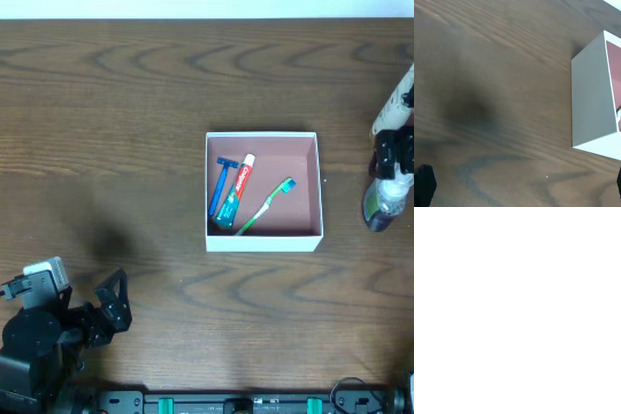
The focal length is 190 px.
Determine the axial distance between the fingertips and the container at <592, 99>. Answer in a sentence.
The approach-axis offset between the TCP and the container at <592, 99> is 214 millimeters.
How far to the left or right of where the gripper is pointing is the container at <592, 99>? Answer in a sentence.
To line the gripper up with the container at <592, 99>, it needs to move 114 millimeters right.
